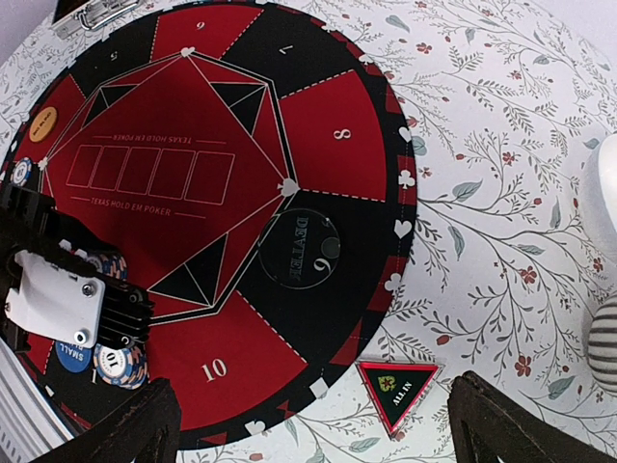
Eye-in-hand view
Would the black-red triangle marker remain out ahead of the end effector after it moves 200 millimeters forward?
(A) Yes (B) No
B
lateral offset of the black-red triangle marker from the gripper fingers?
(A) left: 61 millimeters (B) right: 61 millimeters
B
